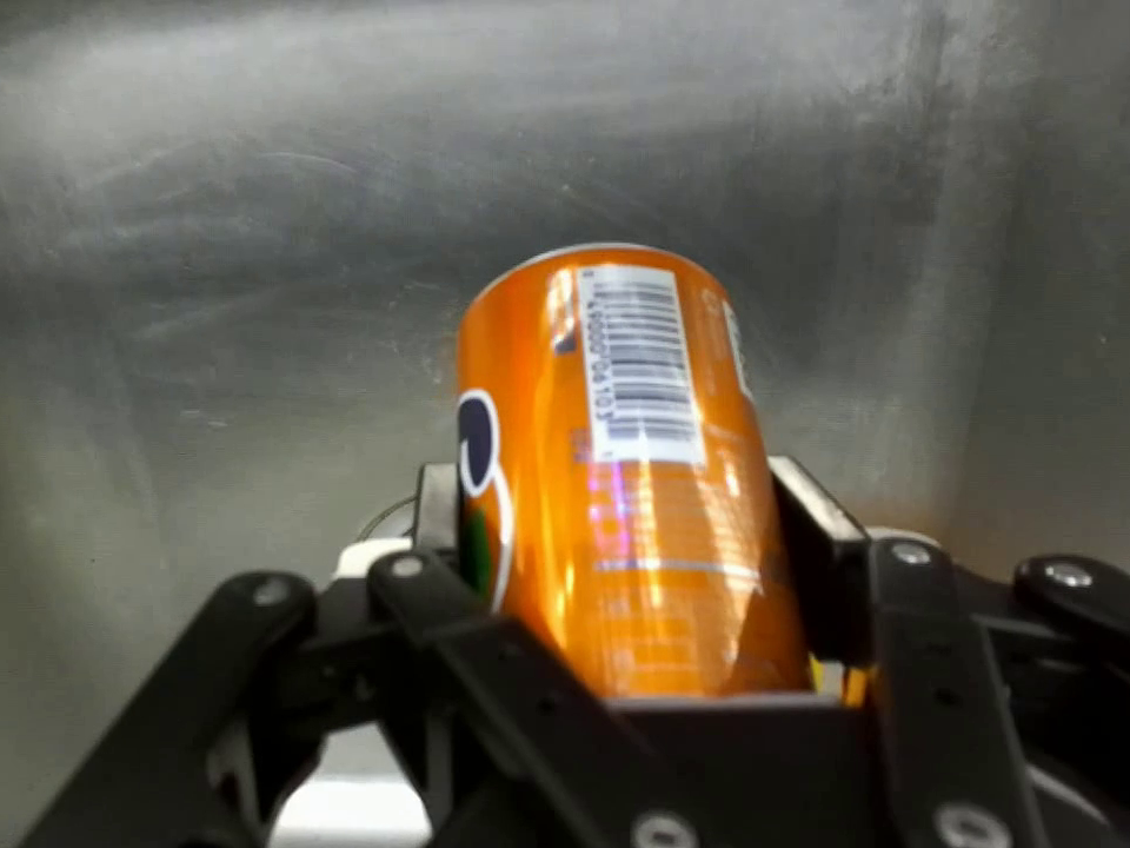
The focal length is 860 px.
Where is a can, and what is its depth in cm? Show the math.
Pixel: (619, 471)
Edges: (462, 517), (765, 451)
Apparent size = √((765 − 462)² + (517 − 451)²) = 310 px
Real size ≈ 5.3 cm
Depth = focal length × real size ÷ apparent size = 860 × 5.3 ÷ 310 = 14.7 cm
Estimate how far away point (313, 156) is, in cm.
28.6
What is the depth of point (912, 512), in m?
0.31
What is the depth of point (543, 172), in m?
0.28
